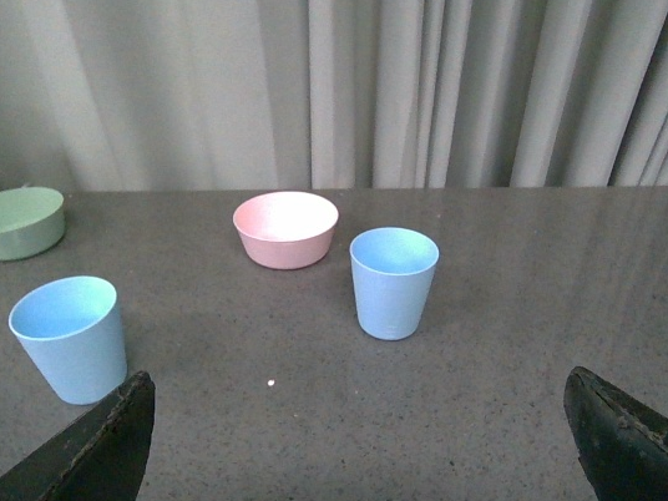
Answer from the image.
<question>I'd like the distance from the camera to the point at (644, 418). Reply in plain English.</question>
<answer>It's 8.2 cm away.</answer>
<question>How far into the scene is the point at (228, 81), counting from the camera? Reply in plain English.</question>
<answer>I'd say 67.0 cm.</answer>
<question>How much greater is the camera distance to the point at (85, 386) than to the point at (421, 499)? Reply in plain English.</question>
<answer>Around 5.8 cm, I think.</answer>
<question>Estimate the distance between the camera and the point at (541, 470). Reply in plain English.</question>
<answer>It's roughly 34.0 cm from the lens.</answer>
